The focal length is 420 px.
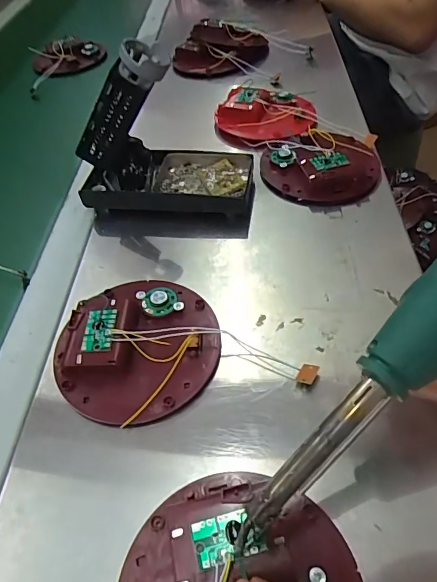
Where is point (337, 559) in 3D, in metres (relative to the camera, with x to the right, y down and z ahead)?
(0.060, 0.136, 0.212)

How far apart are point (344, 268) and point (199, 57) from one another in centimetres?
45.0

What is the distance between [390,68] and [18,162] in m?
0.838

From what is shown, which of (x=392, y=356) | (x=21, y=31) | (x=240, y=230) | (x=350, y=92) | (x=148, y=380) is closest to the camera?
(x=392, y=356)

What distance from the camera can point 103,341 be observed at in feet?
0.966

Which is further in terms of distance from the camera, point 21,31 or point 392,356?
point 21,31

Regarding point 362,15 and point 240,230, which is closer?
point 240,230

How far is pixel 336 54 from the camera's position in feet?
2.881

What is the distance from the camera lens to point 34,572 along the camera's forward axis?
228 mm

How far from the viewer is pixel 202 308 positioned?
1.078 ft

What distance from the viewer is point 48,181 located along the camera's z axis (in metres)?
1.018

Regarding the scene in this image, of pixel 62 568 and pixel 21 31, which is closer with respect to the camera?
pixel 62 568

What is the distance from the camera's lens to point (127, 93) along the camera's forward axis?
13.98 inches

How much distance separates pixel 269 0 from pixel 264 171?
0.618 metres

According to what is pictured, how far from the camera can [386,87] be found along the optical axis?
0.932m

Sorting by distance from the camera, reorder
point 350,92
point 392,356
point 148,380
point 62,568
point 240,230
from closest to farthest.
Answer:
point 392,356
point 62,568
point 148,380
point 240,230
point 350,92

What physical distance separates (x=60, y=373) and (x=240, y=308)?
5.59 inches

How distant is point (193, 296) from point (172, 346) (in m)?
0.053

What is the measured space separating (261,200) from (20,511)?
0.319m

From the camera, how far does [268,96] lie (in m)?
0.515

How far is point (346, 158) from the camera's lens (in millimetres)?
415

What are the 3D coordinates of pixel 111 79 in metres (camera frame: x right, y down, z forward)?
(-0.088, -0.173, 0.342)

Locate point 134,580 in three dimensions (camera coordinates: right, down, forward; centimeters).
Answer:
(-4.3, 15.0, 21.6)
